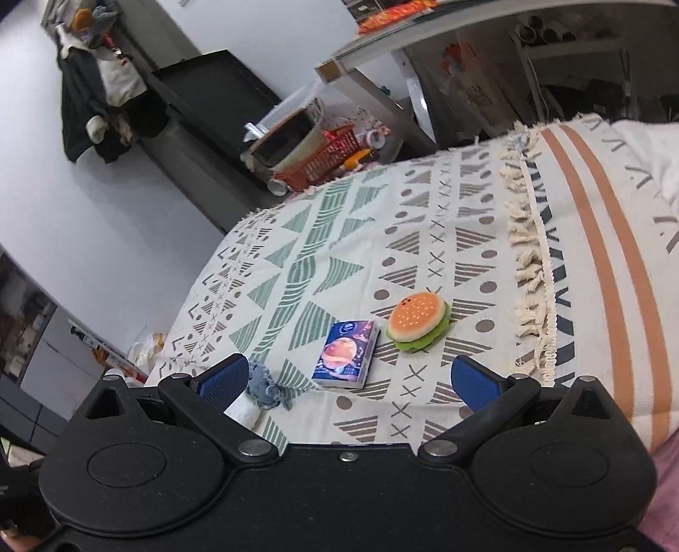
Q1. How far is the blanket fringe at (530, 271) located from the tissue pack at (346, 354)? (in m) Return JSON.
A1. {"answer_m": 0.191}

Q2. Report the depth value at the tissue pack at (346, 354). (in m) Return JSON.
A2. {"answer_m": 0.297}

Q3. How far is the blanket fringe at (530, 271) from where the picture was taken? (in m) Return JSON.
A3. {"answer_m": 0.259}

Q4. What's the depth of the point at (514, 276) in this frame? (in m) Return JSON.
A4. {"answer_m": 0.273}

